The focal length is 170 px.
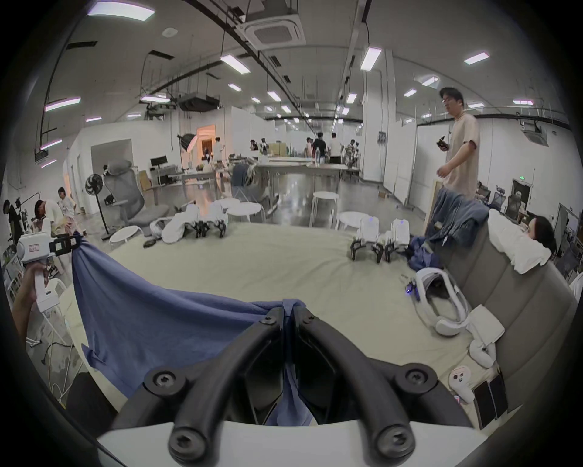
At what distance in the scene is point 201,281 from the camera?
616 millimetres

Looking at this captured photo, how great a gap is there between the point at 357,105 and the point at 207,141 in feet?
21.18

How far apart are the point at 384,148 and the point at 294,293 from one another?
5968 millimetres

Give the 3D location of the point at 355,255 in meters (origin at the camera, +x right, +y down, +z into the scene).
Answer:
(0.312, 0.105, 0.798)

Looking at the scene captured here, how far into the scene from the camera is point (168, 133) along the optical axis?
17.755 feet

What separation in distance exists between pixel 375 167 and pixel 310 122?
10.711 feet

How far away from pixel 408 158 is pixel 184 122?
331.05 inches

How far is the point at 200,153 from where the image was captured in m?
6.26

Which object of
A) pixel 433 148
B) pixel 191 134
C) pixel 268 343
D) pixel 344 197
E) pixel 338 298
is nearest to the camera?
pixel 268 343

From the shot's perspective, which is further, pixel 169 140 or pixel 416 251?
pixel 169 140

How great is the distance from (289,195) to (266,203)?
1.18 meters

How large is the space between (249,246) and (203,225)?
0.36 metres

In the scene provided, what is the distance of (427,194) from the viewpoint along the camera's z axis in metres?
2.60

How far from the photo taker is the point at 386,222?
98.00 inches

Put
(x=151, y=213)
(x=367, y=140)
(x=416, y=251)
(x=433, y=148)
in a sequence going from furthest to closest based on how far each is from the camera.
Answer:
(x=367, y=140) → (x=433, y=148) → (x=151, y=213) → (x=416, y=251)

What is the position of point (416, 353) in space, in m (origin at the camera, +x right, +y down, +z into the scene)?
(0.358, 0.342, 0.328)

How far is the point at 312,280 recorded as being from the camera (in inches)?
25.40

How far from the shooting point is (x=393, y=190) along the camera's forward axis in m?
3.88

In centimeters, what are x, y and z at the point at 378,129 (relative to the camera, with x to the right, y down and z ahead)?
(287.1, -343.8, 454.5)

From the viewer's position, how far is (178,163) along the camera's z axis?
613.4 cm

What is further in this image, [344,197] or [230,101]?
[230,101]

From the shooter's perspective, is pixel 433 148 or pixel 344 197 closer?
pixel 433 148

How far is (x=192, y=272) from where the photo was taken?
0.66m
